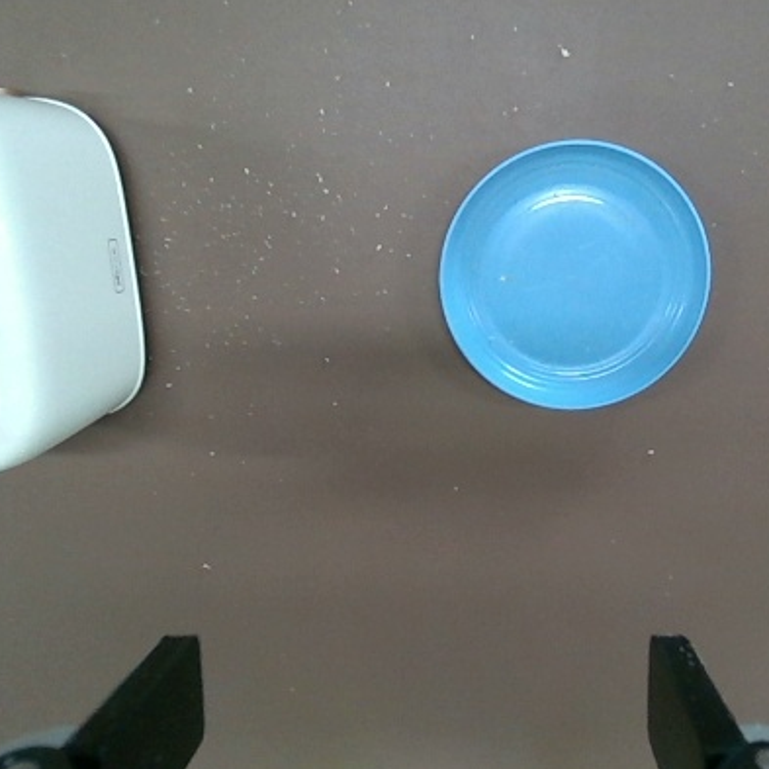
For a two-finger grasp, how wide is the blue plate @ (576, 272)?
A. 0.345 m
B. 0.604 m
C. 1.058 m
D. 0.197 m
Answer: D. 0.197 m
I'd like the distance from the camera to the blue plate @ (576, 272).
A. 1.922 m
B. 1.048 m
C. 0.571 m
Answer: C. 0.571 m
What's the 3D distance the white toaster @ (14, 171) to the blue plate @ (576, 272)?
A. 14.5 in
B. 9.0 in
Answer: A. 14.5 in
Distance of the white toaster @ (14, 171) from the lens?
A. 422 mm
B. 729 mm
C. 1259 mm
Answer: A. 422 mm
